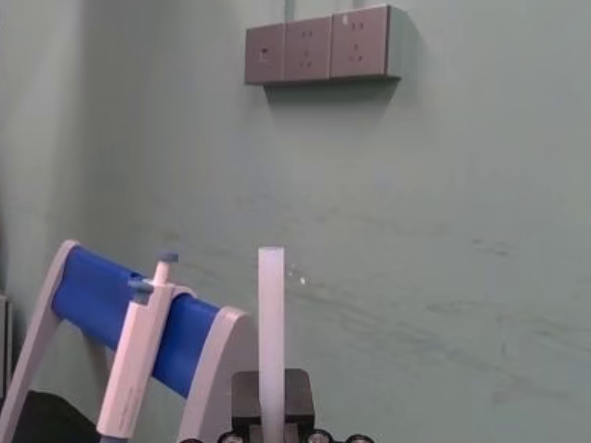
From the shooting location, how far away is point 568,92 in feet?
2.060

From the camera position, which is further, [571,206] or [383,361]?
[383,361]

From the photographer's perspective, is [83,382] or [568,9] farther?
[83,382]

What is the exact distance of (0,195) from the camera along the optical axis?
1748mm

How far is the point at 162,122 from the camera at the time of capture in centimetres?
112.5

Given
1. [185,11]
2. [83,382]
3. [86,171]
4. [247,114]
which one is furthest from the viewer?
[83,382]

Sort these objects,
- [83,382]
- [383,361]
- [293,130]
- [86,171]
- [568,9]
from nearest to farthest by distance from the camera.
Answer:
1. [568,9]
2. [383,361]
3. [293,130]
4. [86,171]
5. [83,382]

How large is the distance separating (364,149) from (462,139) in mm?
138

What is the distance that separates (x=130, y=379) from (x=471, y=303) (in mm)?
415

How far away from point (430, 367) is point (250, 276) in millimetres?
330

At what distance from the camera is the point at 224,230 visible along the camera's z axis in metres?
1.010

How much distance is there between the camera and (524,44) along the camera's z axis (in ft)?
2.145

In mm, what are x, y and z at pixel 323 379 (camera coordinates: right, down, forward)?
(37, 222, 874)

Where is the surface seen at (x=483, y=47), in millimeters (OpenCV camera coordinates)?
(210, -196, 685)

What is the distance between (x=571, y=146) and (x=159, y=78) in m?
0.763

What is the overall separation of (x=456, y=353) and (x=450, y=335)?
2.1cm

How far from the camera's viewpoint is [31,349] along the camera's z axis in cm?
60.4

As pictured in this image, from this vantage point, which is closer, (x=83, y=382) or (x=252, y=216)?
(x=252, y=216)

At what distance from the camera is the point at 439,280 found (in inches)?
29.14

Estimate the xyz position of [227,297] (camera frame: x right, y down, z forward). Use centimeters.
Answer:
(-11.5, 12.7, 101.0)

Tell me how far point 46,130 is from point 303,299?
3.165ft

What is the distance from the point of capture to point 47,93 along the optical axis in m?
1.488

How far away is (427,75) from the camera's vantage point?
735 mm
